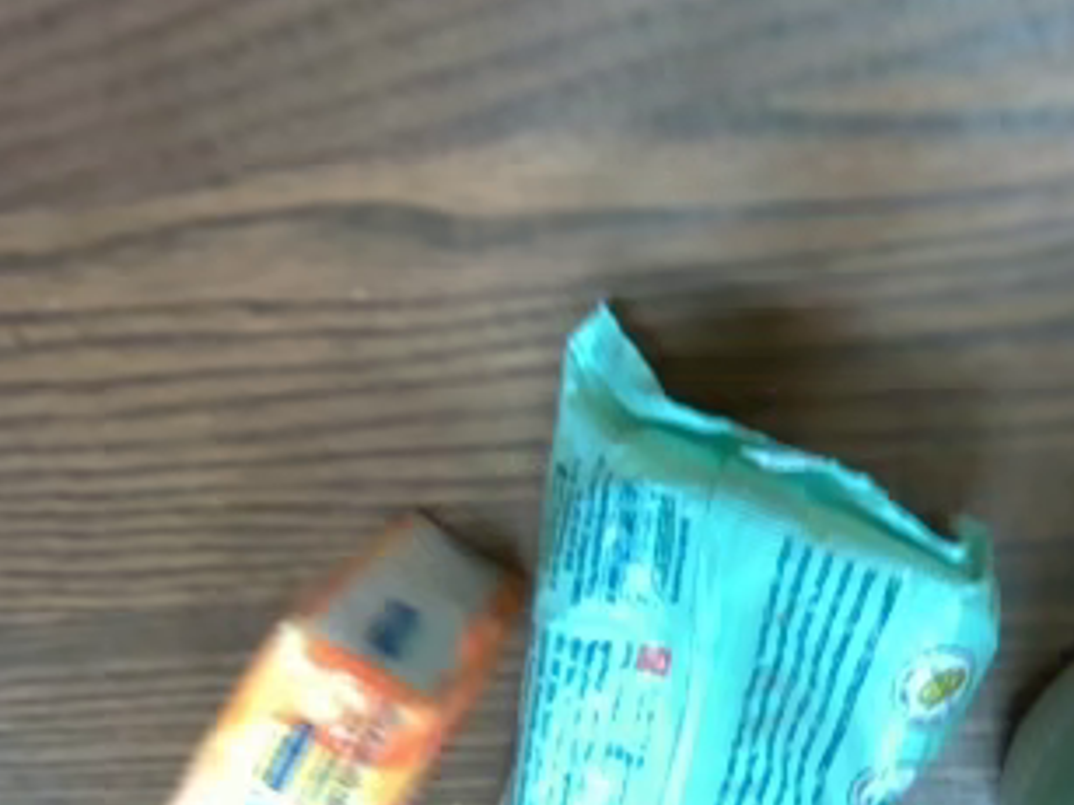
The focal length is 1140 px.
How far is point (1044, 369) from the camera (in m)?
0.18
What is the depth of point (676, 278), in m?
0.18
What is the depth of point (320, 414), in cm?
19.6
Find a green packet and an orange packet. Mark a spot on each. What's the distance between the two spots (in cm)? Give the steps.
Green packet: at (760, 617), depth: about 15.9 cm
Orange packet: at (358, 691), depth: about 15.7 cm
Difference in the image plane: about 5.7 cm
Depth difference = 15.9 - 15.7 = 0.2 cm
Total distance = sqrt(difference in the image plane^2 + depth difference^2) = sqrt(5.7^2 + 0.2^2) = 5.7 cm
